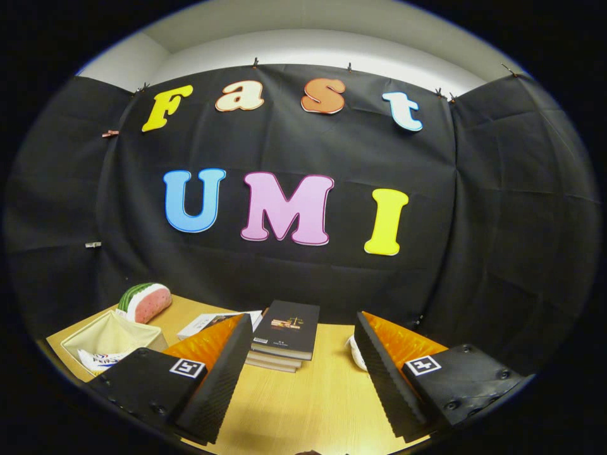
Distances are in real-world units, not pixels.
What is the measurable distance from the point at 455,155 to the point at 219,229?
4.249 ft

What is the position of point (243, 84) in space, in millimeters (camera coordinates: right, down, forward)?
(-307, -836, 778)

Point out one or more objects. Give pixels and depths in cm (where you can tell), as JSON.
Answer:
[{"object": "open cream fabric storage box", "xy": [107, 337]}, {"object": "paper", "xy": [203, 322], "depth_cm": 57.0}, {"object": "wooden worktop", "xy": [301, 404]}, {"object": "watermelon-slice cushion", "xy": [145, 301], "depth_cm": 55.0}]

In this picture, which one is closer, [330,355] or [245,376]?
[245,376]

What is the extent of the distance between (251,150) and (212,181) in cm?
23.3

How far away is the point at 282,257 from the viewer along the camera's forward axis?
881 mm

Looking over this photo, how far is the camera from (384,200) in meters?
0.867

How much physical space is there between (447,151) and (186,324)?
1527 mm

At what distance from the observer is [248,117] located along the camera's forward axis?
80.7cm

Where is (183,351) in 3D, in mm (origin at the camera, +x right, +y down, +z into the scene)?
(-65, 75, 78)

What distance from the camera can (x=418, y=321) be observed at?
94.1 cm

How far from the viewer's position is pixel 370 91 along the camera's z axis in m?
0.808

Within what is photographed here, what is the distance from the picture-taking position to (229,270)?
0.881m

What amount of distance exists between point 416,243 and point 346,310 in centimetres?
50.4

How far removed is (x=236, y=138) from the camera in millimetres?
819

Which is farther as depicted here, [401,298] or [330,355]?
[401,298]

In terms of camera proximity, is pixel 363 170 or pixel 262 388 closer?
pixel 262 388

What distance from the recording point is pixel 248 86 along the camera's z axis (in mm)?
782
